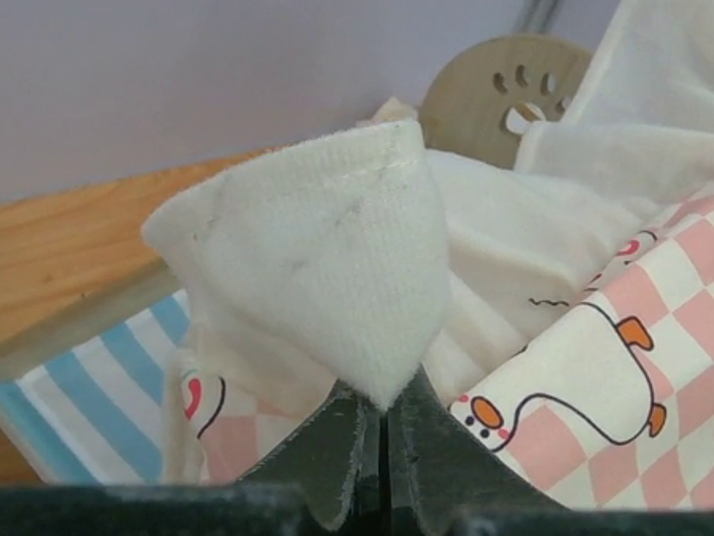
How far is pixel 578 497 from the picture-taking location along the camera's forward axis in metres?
0.148

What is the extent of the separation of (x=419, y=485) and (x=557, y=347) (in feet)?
0.295

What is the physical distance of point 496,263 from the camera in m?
0.186

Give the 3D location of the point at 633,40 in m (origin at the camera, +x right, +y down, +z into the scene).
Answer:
(0.125, -0.102, 0.303)

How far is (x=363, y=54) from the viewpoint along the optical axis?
2.443 ft

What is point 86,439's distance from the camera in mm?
424

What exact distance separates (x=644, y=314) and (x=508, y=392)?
45 mm

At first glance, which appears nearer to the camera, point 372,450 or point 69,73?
point 372,450

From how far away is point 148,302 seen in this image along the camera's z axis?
49.2 cm

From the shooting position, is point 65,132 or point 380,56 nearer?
point 65,132

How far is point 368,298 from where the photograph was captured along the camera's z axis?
11.5cm

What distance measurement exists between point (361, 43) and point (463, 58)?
158 millimetres

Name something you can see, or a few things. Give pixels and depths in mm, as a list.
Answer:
- small light-wood pet bed (85, 404): 439 mm

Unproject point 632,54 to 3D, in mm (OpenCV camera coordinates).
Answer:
(123, -95, 302)

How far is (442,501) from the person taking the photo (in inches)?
2.80

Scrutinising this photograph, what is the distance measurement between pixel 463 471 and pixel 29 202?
0.654 metres

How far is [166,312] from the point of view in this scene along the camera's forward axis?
0.497 metres

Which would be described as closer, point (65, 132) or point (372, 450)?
point (372, 450)
